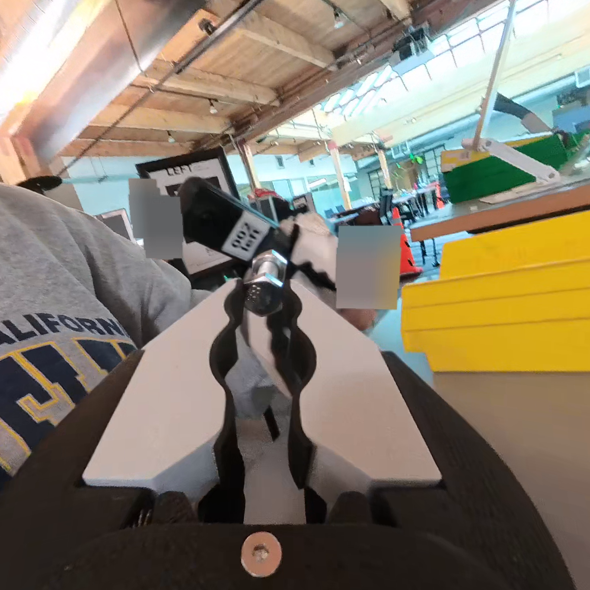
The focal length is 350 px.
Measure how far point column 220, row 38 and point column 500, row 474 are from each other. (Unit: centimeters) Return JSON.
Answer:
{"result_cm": 471.9}
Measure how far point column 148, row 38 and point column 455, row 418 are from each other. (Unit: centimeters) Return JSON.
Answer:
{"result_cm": 356.4}
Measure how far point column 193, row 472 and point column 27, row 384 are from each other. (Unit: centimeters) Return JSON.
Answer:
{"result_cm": 24.1}
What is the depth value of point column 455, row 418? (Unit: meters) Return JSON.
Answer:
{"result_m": 0.077}
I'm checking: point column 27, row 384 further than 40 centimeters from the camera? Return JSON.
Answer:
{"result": false}
